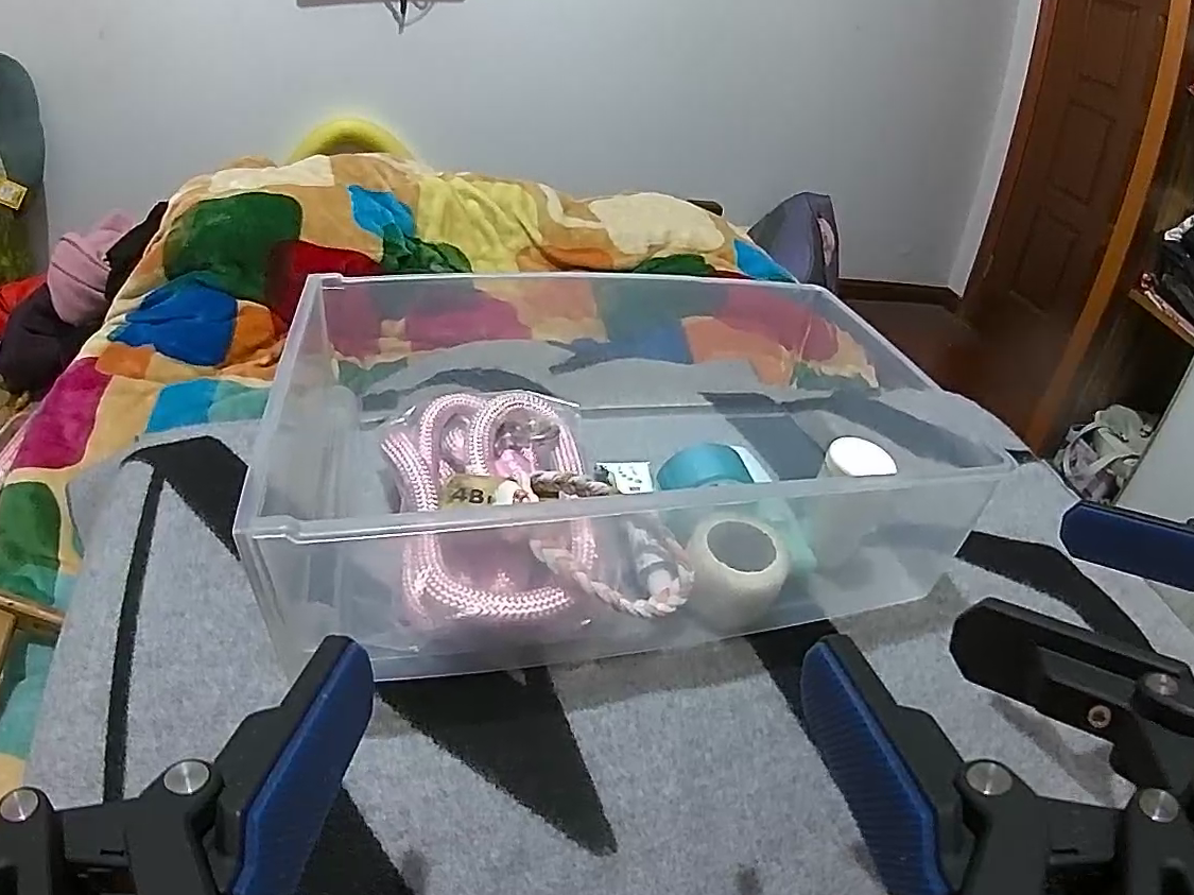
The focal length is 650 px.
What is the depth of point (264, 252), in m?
0.608
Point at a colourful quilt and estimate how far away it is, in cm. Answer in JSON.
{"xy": [191, 340], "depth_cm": 54.3}
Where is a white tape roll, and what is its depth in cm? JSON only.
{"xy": [739, 560], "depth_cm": 19.4}
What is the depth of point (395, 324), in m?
0.276
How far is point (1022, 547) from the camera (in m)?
0.278
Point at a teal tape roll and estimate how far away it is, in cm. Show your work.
Pixel: (709, 464)
Opposite edges: (659, 469), (743, 462)
Apparent size = √((743 - 659)² + (469 - 462)²) = 84 px
Physical size ≈ 3.3 cm
Depth = focal length × physical size / apparent size = 650 × 3.3 / 84 = 25.5 cm
